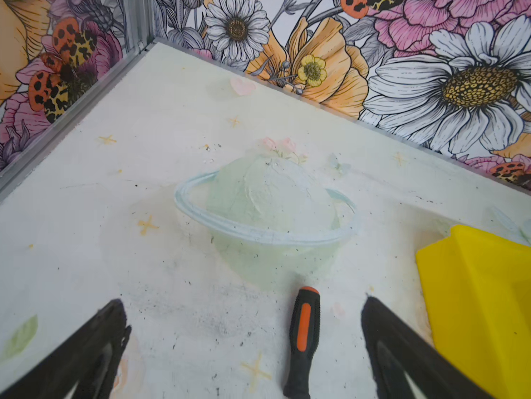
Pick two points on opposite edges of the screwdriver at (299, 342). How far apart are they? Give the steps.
Actual size: about 2.7 cm
Edges: (290, 341), (317, 344)
Size in the image = sqrt((317 - 290)^2 + (344 - 341)^2) = 27 px
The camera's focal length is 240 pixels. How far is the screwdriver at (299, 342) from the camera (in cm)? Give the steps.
Depth = focal length * actual size / size in the image = 240 * 2.7 / 27 = 24.0 cm
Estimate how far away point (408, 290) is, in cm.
32.5
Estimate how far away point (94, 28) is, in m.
0.40
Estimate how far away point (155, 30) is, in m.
0.52
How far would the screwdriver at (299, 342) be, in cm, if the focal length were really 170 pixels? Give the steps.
Depth = focal length * actual size / size in the image = 170 * 2.7 / 27 = 17.0 cm
